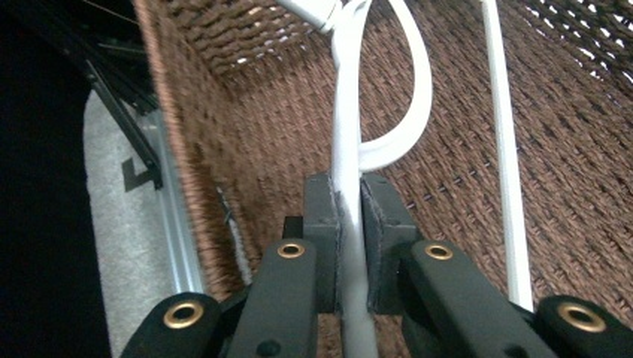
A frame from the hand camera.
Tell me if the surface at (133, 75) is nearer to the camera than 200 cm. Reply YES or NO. YES
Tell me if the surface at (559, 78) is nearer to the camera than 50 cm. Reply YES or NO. YES
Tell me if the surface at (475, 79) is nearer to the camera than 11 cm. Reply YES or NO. NO
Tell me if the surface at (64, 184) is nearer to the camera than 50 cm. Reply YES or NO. NO
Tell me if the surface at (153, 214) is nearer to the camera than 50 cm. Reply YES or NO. NO
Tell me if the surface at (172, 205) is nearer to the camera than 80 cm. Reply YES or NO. NO
